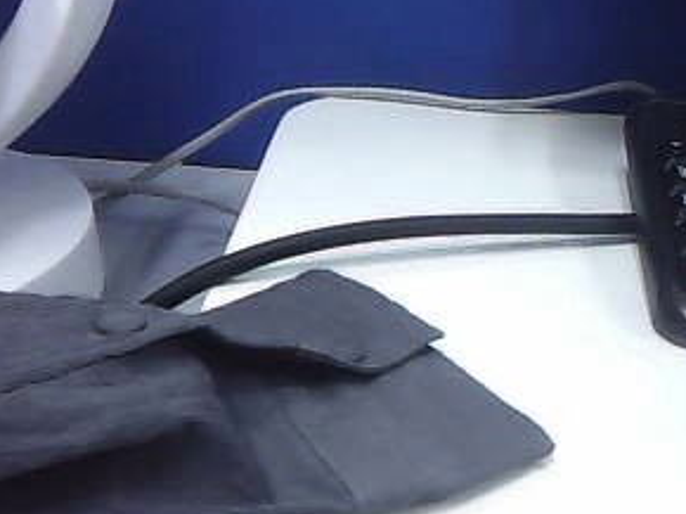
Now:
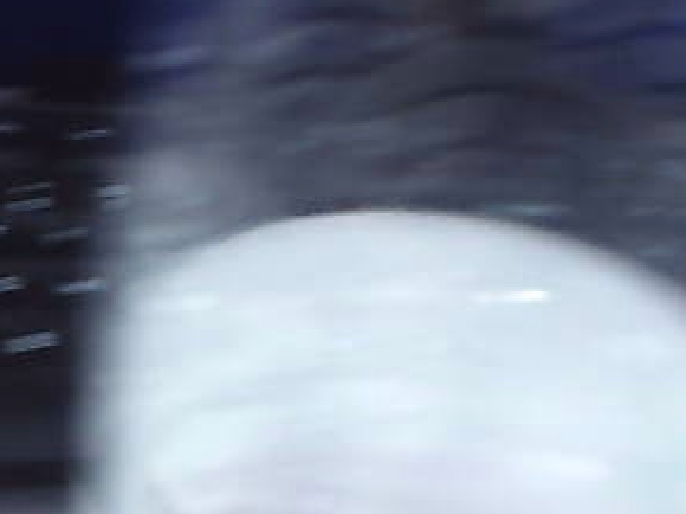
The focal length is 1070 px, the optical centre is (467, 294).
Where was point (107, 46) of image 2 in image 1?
out of view
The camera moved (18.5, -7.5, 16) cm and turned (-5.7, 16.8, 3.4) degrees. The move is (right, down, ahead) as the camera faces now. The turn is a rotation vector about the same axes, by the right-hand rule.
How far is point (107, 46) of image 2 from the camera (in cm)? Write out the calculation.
Match in image 1: out of view, so can't triangulate
Estimated depth ≈ 42.8 cm
